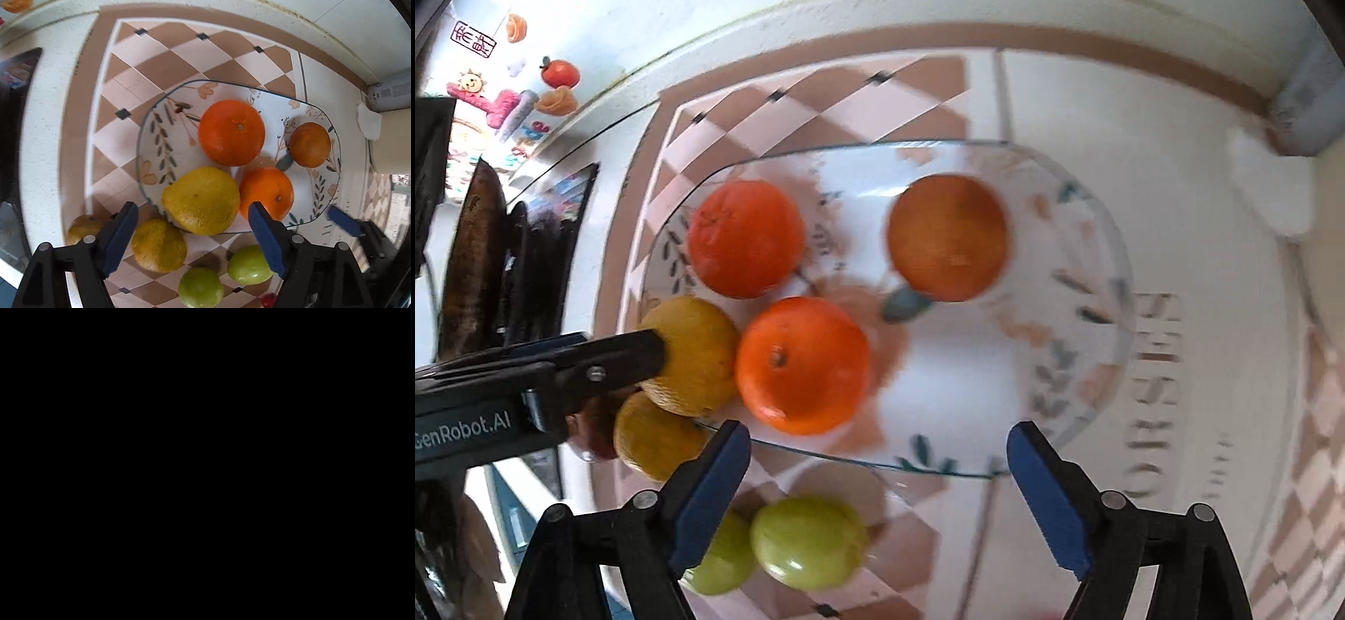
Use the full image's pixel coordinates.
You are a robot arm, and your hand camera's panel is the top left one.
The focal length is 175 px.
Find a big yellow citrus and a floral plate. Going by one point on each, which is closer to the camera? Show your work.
Big yellow citrus: pixel (201, 201), depth ~ 12.6 cm
Floral plate: pixel (159, 139), depth ~ 17.2 cm
Compare the depths: 12.6 < 17.2
Answer: big yellow citrus
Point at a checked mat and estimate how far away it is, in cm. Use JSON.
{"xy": [163, 51], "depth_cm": 18.7}
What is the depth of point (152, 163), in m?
0.167
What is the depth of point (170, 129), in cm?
17.7
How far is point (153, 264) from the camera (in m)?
0.134
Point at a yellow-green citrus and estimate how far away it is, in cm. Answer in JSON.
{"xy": [159, 245], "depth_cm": 13.8}
